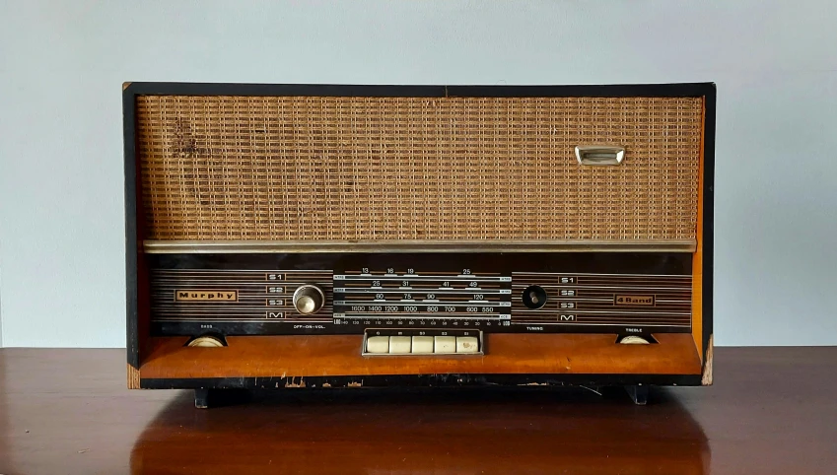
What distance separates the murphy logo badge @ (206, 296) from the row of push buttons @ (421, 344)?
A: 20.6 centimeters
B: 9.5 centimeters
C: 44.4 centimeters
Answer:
A: 20.6 centimeters
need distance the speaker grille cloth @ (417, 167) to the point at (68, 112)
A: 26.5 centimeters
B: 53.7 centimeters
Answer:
B: 53.7 centimeters
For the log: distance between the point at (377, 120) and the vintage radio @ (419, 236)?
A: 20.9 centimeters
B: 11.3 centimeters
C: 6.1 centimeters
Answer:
B: 11.3 centimeters
